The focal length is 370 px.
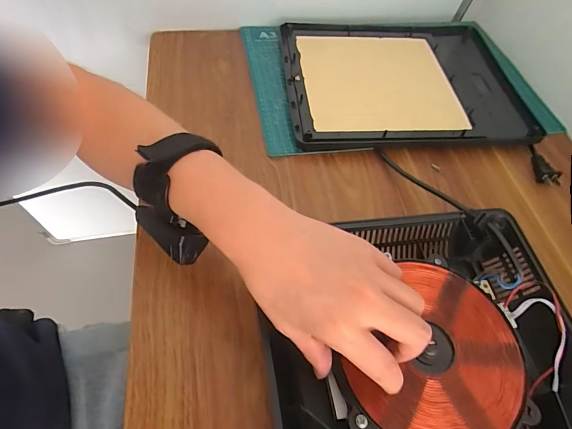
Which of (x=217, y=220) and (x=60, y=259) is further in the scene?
(x=60, y=259)

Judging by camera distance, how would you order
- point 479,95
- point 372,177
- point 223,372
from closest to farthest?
point 223,372 < point 372,177 < point 479,95

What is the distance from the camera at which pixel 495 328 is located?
320 millimetres

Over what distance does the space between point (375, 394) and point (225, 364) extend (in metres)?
0.131

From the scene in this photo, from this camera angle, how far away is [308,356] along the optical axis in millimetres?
289

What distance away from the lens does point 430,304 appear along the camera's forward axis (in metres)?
0.330

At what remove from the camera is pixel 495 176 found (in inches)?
19.39

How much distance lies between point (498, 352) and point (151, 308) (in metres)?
0.308

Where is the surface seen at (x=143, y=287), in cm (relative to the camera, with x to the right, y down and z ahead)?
(-13.9, 7.1, 36.3)

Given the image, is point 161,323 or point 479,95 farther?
point 479,95

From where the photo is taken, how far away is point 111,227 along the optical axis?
1175 mm

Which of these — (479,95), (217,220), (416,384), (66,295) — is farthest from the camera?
(66,295)

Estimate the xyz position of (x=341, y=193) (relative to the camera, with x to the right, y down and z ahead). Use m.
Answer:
(0.069, -0.026, 0.463)

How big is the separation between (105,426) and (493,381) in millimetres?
394

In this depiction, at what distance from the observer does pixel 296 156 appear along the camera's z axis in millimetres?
475

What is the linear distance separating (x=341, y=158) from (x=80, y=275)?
39.73 inches

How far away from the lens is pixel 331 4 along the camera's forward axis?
734 mm

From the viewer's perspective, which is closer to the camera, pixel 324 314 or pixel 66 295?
pixel 324 314

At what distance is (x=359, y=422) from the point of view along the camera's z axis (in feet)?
0.891

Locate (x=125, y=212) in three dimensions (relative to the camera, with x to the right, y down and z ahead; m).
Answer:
(-0.485, -0.005, 1.126)

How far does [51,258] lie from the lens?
1144 mm

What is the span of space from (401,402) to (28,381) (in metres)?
0.304

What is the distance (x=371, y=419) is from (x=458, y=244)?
0.698 ft
